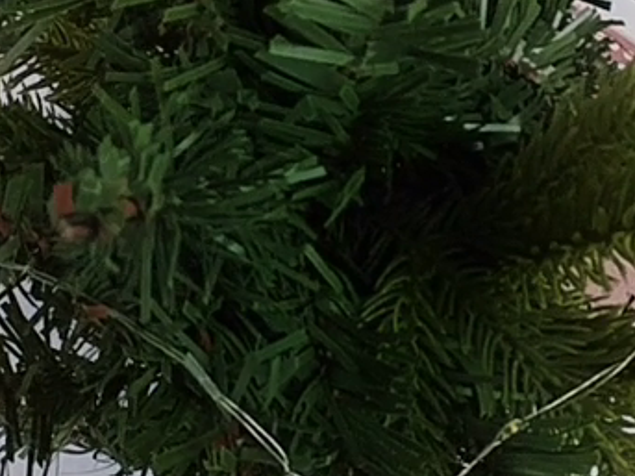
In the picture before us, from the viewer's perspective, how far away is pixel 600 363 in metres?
0.108

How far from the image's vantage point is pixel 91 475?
1.203 feet

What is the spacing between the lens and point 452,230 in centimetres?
11.7

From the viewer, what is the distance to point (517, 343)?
0.110 m
